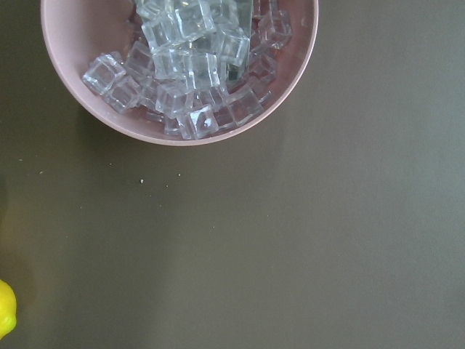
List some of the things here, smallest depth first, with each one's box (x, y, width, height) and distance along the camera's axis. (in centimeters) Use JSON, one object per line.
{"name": "clear ice cube", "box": [174, 0, 41, 41], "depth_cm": 24.4}
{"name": "clear ice cube", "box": [214, 25, 35, 41], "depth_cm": 24.8}
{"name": "clear ice cube", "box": [185, 53, 35, 36], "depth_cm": 24.9}
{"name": "clear ice cube", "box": [142, 12, 40, 43], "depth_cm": 25.0}
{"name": "clear ice cube", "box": [153, 49, 36, 30], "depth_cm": 25.3}
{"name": "clear ice cube", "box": [155, 81, 39, 38], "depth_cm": 25.3}
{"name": "clear ice cube", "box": [227, 84, 37, 43], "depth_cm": 25.8}
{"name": "clear ice cube", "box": [81, 54, 45, 41], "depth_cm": 26.6}
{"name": "clear ice cube", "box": [247, 76, 25, 29], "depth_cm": 26.6}
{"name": "pink bowl", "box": [41, 0, 277, 146], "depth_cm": 26.9}
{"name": "clear ice cube", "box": [140, 77, 21, 34], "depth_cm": 27.5}
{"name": "clear ice cube", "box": [104, 76, 36, 37], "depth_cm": 27.6}
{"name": "clear ice cube", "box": [163, 117, 18, 18], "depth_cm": 27.8}
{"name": "clear ice cube", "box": [124, 41, 30, 41], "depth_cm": 28.1}
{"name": "clear ice cube", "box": [259, 11, 33, 38], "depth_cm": 28.2}
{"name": "clear ice cube", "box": [248, 54, 30, 30], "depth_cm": 28.6}
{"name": "yellow lemon", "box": [0, 280, 17, 60], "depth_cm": 28.8}

